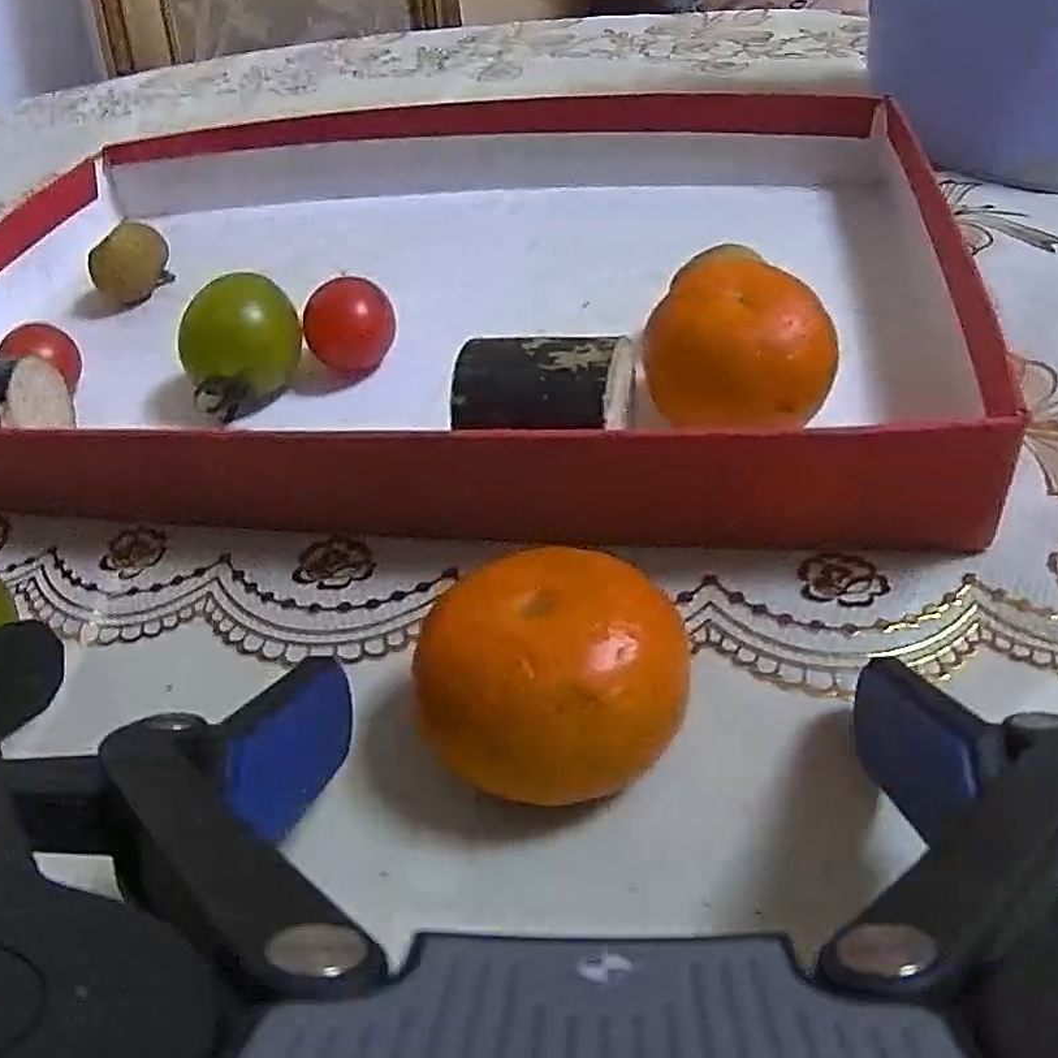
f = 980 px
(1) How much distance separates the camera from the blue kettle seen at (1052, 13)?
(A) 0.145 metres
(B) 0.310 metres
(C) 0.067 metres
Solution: (B) 0.310 metres
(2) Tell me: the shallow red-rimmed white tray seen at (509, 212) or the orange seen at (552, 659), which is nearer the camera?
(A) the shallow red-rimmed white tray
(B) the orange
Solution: (B) the orange
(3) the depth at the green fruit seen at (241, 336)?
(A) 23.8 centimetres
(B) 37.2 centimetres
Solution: (A) 23.8 centimetres
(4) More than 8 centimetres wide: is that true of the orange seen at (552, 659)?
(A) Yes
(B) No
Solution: (B) No
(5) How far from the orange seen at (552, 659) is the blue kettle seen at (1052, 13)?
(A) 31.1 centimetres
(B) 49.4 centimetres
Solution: (A) 31.1 centimetres
